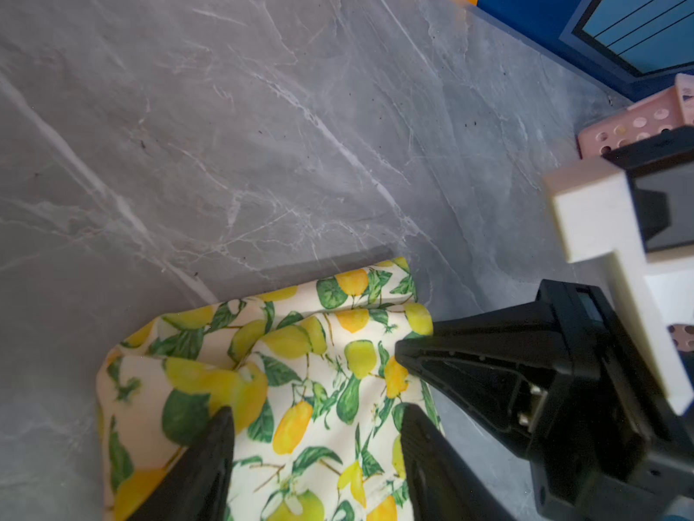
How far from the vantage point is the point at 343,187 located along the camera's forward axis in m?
0.189

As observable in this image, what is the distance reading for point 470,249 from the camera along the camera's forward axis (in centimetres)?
24.9

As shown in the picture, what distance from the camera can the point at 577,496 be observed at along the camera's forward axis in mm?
134

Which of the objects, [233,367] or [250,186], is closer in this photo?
[233,367]

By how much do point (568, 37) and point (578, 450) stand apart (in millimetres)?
459

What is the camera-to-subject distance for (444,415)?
214 mm

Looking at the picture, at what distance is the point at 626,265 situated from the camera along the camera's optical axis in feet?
0.369

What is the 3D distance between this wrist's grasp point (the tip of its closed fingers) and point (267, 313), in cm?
6.7

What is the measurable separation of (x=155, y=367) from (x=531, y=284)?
12.11 inches

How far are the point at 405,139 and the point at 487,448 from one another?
0.750 feet

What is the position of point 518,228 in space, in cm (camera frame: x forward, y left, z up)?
(29.0, -16.1, 2.9)

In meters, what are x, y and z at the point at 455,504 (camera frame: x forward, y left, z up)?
(0.067, -0.024, -0.050)

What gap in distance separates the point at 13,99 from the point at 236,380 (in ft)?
0.464

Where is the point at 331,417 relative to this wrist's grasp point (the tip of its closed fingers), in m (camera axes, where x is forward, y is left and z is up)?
(0.056, 0.001, -0.027)

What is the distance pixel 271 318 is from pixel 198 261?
0.046 metres

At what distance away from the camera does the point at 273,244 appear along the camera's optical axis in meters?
0.160

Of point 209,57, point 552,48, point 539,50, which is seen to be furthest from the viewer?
point 552,48

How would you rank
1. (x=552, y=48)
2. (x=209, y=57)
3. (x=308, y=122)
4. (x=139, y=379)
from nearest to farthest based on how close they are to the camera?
(x=139, y=379)
(x=209, y=57)
(x=308, y=122)
(x=552, y=48)

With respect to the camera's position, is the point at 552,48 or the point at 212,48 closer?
the point at 212,48

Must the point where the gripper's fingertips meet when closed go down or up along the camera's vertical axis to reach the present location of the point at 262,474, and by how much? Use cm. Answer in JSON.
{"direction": "down", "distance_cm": 3.5}

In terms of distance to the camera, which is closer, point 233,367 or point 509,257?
point 233,367

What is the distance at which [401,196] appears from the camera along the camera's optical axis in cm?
21.5

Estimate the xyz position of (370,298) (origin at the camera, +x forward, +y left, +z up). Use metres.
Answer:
(0.171, -0.013, -0.020)

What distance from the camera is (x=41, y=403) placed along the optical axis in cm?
10.4

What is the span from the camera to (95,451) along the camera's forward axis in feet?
0.365

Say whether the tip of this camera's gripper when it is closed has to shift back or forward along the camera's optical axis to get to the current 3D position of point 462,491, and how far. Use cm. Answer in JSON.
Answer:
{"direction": "back", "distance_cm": 2.9}

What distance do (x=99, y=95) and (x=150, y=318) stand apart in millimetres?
98
